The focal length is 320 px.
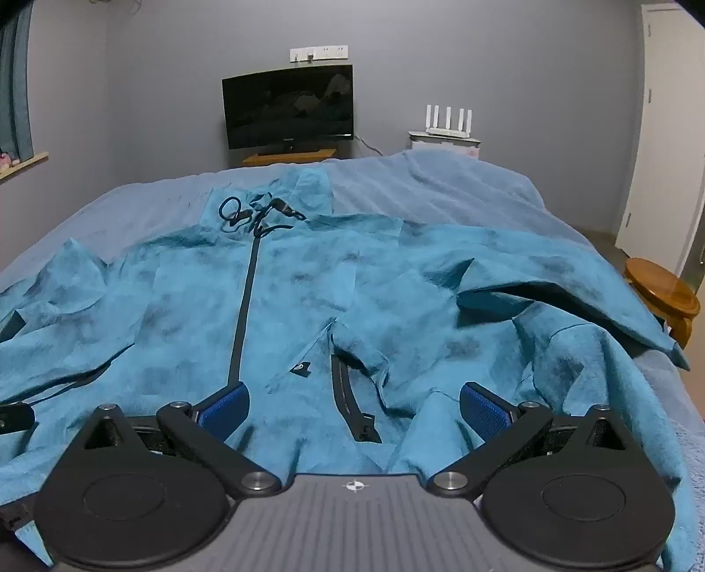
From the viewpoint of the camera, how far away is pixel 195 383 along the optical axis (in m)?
0.350

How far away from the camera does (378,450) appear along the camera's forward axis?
0.280m

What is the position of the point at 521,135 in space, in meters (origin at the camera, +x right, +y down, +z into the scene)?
(1.056, -1.071, 1.716)

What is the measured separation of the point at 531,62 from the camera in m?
1.434

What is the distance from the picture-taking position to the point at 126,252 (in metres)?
0.581

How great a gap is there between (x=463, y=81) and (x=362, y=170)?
1265 mm

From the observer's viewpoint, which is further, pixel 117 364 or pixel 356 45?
pixel 356 45

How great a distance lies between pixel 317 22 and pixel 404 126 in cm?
86.9

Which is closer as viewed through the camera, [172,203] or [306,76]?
[172,203]

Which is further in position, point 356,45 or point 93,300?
point 356,45

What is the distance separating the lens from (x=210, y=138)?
1.838m

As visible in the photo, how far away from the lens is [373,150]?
6.106 feet

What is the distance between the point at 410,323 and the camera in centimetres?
40.1

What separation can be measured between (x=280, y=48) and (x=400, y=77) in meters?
0.750

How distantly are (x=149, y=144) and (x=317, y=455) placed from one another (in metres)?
2.470

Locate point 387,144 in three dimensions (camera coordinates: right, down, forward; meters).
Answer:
(0.191, -0.963, 1.833)

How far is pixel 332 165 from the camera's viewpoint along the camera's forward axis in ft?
3.295
